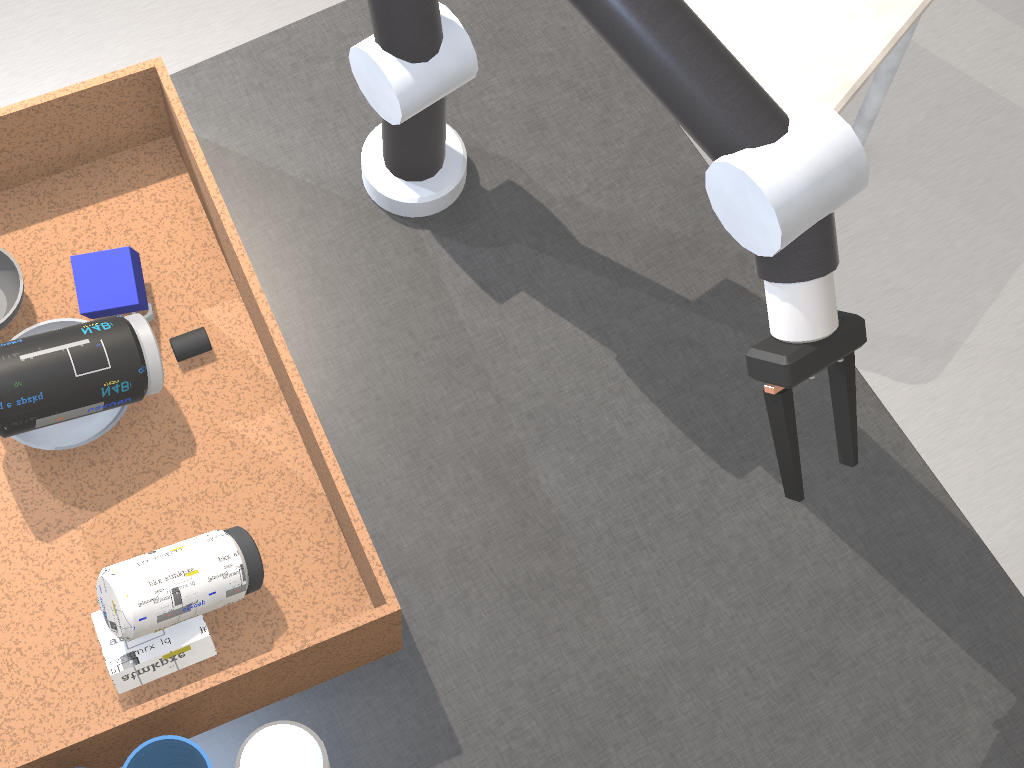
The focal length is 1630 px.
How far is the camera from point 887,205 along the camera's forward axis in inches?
98.54

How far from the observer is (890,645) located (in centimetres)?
148.0

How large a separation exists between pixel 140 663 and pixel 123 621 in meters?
0.048

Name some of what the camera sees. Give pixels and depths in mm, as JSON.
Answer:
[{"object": "block", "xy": [109, 282], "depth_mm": 1515}]

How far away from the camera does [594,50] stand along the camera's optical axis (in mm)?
1744

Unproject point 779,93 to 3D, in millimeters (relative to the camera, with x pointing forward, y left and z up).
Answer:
(2021, -331, 360)

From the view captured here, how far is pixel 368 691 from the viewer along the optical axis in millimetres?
1438

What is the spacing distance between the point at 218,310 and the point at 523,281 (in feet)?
0.985

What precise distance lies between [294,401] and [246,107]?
15.14 inches

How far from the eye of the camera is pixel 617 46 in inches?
46.54

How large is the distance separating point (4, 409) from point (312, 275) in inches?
13.54

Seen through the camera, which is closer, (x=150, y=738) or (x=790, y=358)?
(x=790, y=358)

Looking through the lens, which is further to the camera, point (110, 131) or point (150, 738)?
point (110, 131)

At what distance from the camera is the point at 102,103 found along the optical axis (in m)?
1.577

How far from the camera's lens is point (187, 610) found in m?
1.383

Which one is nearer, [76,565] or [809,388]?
[76,565]

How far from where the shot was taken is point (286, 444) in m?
1.530

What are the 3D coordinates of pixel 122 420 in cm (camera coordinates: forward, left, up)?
(153.2, 36.6, -3.4)
